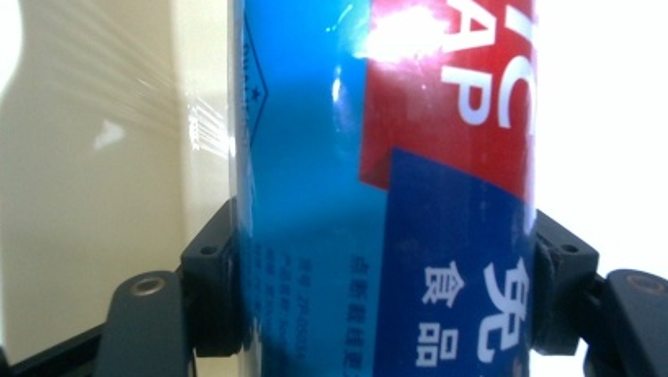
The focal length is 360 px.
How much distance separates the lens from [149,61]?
9.06 inches

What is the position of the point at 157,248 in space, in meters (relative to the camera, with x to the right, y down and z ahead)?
(-0.118, 0.040, 0.237)

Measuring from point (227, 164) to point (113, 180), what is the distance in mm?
83

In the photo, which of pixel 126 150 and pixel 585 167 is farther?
pixel 585 167

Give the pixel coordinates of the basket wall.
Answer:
(97, 181)

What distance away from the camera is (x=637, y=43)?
0.976 feet

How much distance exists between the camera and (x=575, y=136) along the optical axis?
293 millimetres

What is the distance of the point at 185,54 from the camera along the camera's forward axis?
0.861 feet

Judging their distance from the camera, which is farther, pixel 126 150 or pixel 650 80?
pixel 650 80

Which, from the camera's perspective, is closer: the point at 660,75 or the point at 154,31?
the point at 154,31

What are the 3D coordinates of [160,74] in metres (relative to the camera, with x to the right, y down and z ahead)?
(-0.119, -0.078, 0.244)

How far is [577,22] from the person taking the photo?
0.293 meters

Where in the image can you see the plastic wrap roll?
[384, 198]

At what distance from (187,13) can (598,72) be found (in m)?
0.335

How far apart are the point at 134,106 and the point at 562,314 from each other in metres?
0.233

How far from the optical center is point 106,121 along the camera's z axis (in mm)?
191

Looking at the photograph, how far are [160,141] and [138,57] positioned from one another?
0.054 m

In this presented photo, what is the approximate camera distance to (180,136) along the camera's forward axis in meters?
0.263

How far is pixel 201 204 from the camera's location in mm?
266
